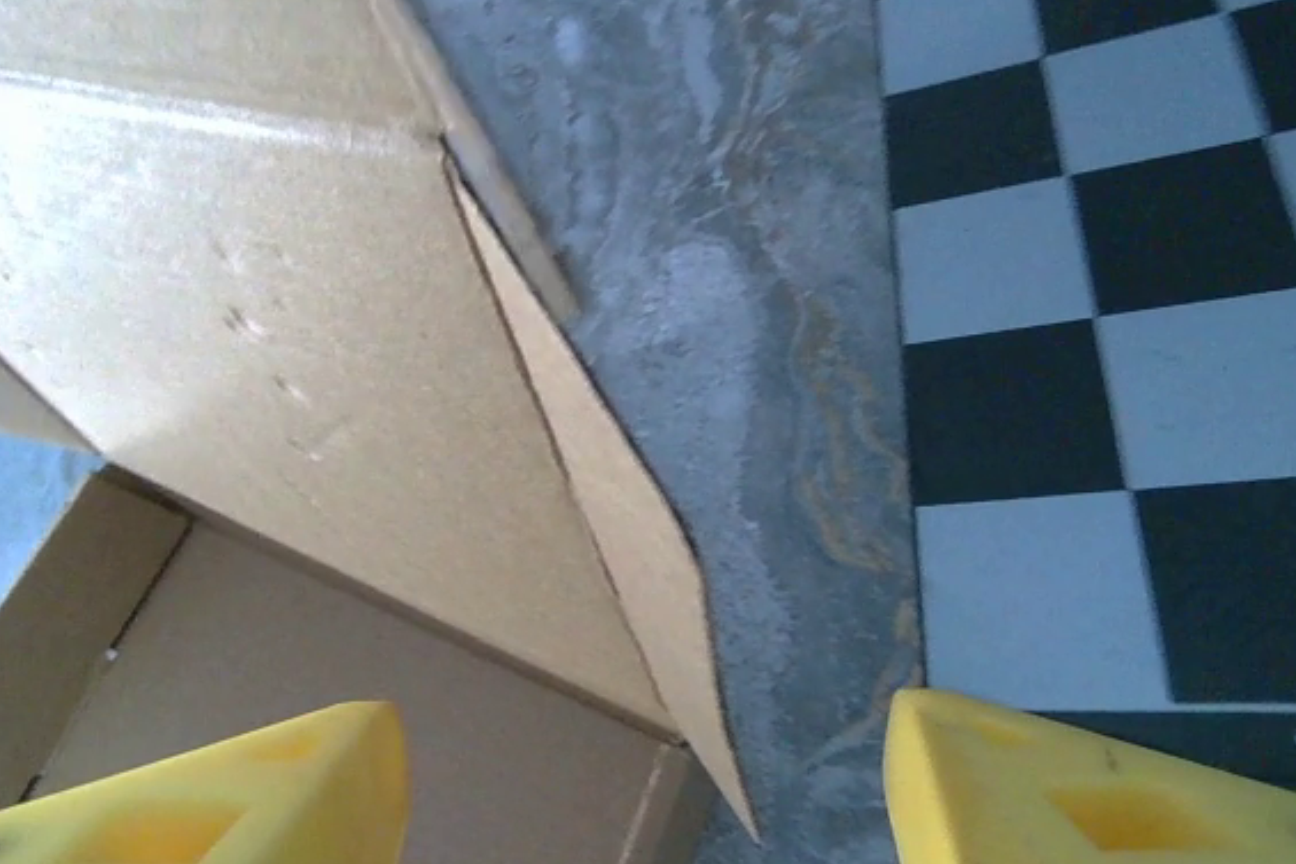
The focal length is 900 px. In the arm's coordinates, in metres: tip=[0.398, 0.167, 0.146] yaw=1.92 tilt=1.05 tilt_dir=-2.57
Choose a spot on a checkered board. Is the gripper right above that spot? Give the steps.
Checkered board: at (1125, 33)
Where the gripper would land: (863, 857)
Offset right in the picture ≈ 0.101 m
Offset up in the picture ≈ 0.174 m
Picture right, in the arm's axes = (cos(yaw), sin(yaw)) = (cos(1.92), sin(1.92)) = (-0.342, 0.940)
Picture up, in the arm's axes = (-sin(yaw), cos(yaw)) = (-0.940, -0.342)
Move = offset right × picture right + offset up × picture up = 0.101 × (-0.342, 0.940) + 0.174 × (-0.940, -0.342) = (-0.198, 0.035) m
Target = tip + move = (0.398, 0.167) + (-0.198, 0.035) = (0.200, 0.202) m
Length of the move = √((-0.198)² + 0.035²) = 0.201 m
Lined up (within 0.02 m)? 0.201 ≥ 0.02, so no
